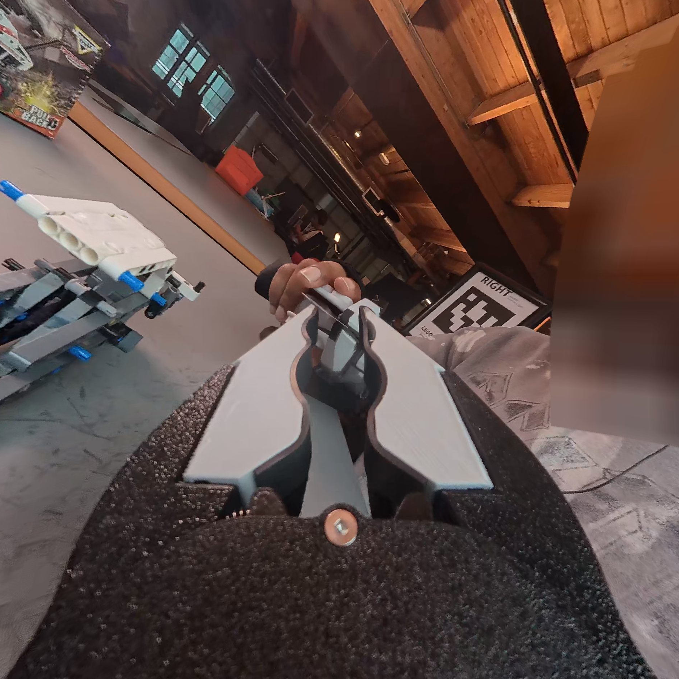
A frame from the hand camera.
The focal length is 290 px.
Euclidean the grey table at [86, 462]–the framed marker card at [480, 308]: 82.8 centimeters
depth of the grey table at [86, 462]: 14.0 centimeters
nearer the camera, the partly built grey vehicle model at [68, 304] or point [133, 389]: the partly built grey vehicle model at [68, 304]
